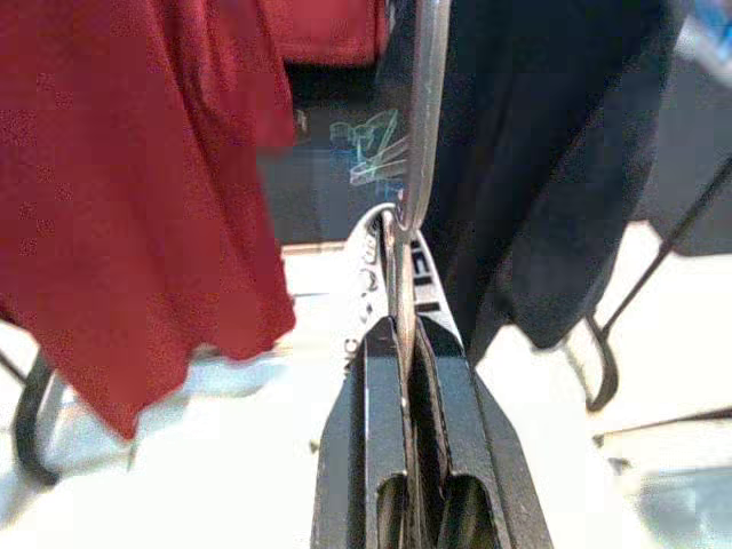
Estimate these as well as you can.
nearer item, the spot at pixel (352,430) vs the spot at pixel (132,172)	The spot at pixel (352,430)
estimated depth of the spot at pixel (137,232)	51.4 centimetres
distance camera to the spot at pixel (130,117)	43.8 centimetres
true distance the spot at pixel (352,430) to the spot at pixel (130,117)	46.0 centimetres
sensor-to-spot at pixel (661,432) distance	92.6 centimetres
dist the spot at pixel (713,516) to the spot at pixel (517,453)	105.8 centimetres
